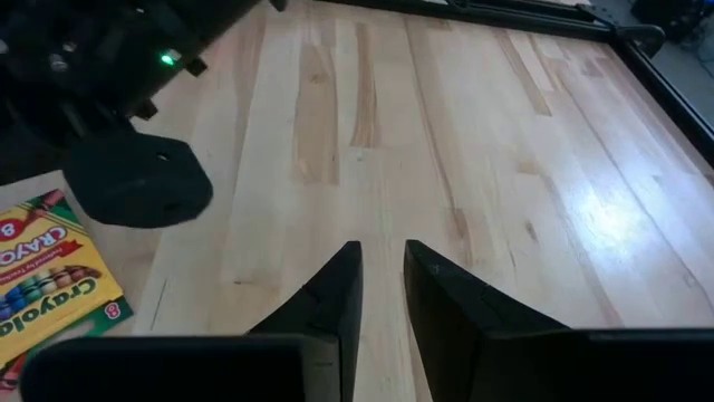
> what depth is the point at (x=190, y=240) at
Give it in centimeters.
About 26.4 cm.
> In this picture, how far from the camera is the point at (x=242, y=203) (centimeters)?
About 28.9 cm.
> What is the distance between the camera and the point at (x=90, y=356) (centimeters)?
About 3.5 cm.
